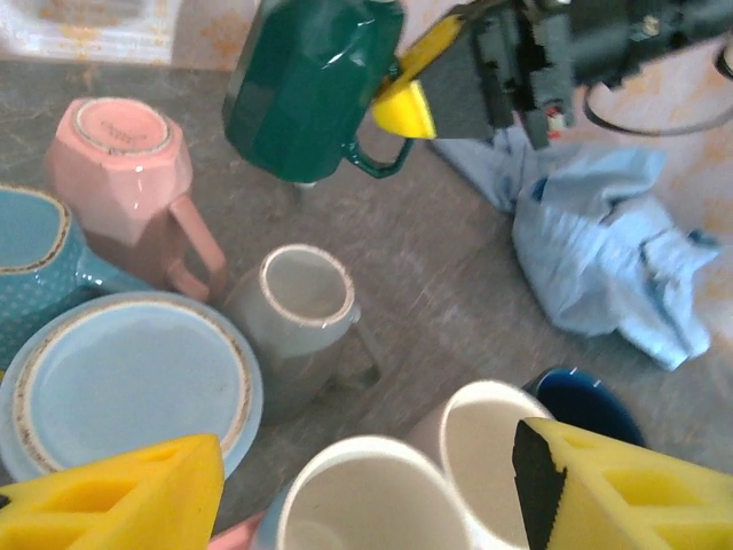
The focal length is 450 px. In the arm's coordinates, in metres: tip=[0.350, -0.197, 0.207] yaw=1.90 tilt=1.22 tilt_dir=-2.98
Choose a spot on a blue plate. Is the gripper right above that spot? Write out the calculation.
Blue plate: pixel (126, 390)
Where the gripper would land: below the picture
Offset right in the picture ≈ -0.060 m
Offset up in the picture ≈ 0.052 m
Picture right, in the arm's axes = (cos(yaw), sin(yaw)) = (cos(1.90), sin(1.90)) = (-0.323, 0.946)
Picture up, in the arm's axes = (-sin(yaw), cos(yaw)) = (-0.946, -0.323)
Move = offset right × picture right + offset up × picture up = -0.060 × (-0.323, 0.946) + 0.052 × (-0.946, -0.323) = (-0.030, -0.074) m
Target = tip + move = (0.350, -0.197) + (-0.030, -0.074) = (0.320, -0.271) m
Distance to move = √((-0.030)² + (-0.074)²) = 0.080 m
Lined up (within 0.02 m)? 0.080 ≥ 0.02, so no
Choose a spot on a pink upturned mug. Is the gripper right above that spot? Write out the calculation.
Pink upturned mug: pixel (115, 149)
Where the gripper would land: below the picture
Offset right in the picture ≈ -0.103 m
Offset up in the picture ≈ 0.162 m
Picture right, in the arm's axes = (cos(yaw), sin(yaw)) = (cos(1.90), sin(1.90)) = (-0.323, 0.946)
Picture up, in the arm's axes = (-sin(yaw), cos(yaw)) = (-0.946, -0.323)
Move = offset right × picture right + offset up × picture up = -0.103 × (-0.323, 0.946) + 0.162 × (-0.946, -0.323) = (-0.120, -0.150) m
Target = tip + move = (0.350, -0.197) + (-0.120, -0.150) = (0.230, -0.347) m
Distance to move = √((-0.120)² + (-0.150)²) = 0.192 m
Lined up (within 0.02 m)? 0.192 ≥ 0.02, so no
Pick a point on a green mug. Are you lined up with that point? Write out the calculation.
Green mug: pixel (309, 86)
Where the gripper would land: below the picture
Offset right in the picture ≈ -0.020 m
Offset up in the picture ≈ 0.194 m
Picture right, in the arm's axes = (cos(yaw), sin(yaw)) = (cos(1.90), sin(1.90)) = (-0.323, 0.946)
Picture up, in the arm's axes = (-sin(yaw), cos(yaw)) = (-0.946, -0.323)
Move = offset right × picture right + offset up × picture up = -0.020 × (-0.323, 0.946) + 0.194 × (-0.946, -0.323) = (-0.177, -0.082) m
Target = tip + move = (0.350, -0.197) + (-0.177, -0.082) = (0.173, -0.279) m
Distance to move = √((-0.177)² + (-0.082)²) = 0.195 m
Lined up (within 0.02 m)? 0.195 ≥ 0.02, so no
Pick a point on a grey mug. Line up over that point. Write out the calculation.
Grey mug: pixel (300, 309)
Where the gripper would land: below the picture
Offset right in the picture ≈ 0.005 m
Offset up in the picture ≈ 0.102 m
Picture right, in the arm's axes = (cos(yaw), sin(yaw)) = (cos(1.90), sin(1.90)) = (-0.323, 0.946)
Picture up, in the arm's axes = (-sin(yaw), cos(yaw)) = (-0.946, -0.323)
Move = offset right × picture right + offset up × picture up = 0.005 × (-0.323, 0.946) + 0.102 × (-0.946, -0.323) = (-0.098, -0.028) m
Target = tip + move = (0.350, -0.197) + (-0.098, -0.028) = (0.252, -0.225) m
Distance to move = √((-0.098)² + (-0.028)²) = 0.102 m
Lined up to begin with (within 0.02 m)? 0.102 ≥ 0.02, so no
